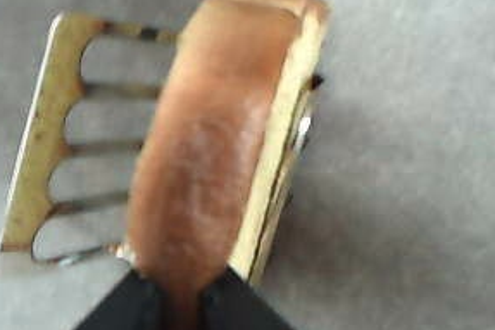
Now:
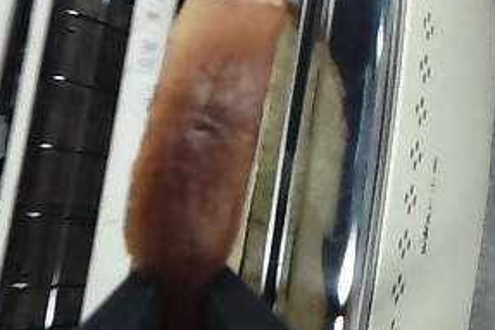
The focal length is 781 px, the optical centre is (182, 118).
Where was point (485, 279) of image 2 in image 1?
out of view
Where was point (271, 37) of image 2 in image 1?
moved
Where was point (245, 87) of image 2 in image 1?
moved
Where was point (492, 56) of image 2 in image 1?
out of view
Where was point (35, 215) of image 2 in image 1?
out of view
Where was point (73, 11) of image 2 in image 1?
out of view
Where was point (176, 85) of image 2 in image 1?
moved
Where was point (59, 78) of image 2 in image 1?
out of view
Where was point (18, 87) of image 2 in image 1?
out of view
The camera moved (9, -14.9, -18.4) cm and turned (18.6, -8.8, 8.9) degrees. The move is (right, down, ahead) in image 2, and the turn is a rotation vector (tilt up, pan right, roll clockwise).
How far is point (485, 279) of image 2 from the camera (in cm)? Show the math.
Match in image 1: out of view, so can't triangulate
Depth by eye ≈ 35.5 cm
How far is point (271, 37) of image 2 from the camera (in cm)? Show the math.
Match in image 1: it moved, so can't triangulate
Depth by eye ≈ 11.9 cm
